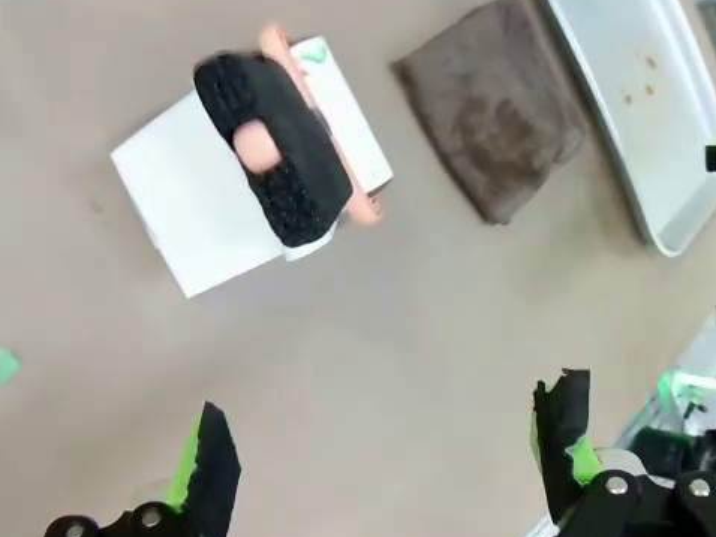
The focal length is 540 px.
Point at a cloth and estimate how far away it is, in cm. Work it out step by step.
Position in the image: (496, 103)
Edge pixels: (450, 25), (542, 185)
Span in pixels = sqrt((542 - 450)**2 + (185 - 25)**2) = 185 px
True span ~ 15.7 cm
Distance from the camera = focal length * true span / span in pixels = 540 * 15.7 / 185 = 45.8 cm
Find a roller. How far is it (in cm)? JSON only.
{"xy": [255, 147], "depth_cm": 19.3}
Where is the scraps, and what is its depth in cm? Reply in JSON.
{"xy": [5, 365], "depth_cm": 25.8}
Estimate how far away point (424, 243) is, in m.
0.415
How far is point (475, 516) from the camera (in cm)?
43.6
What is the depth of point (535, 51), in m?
0.467
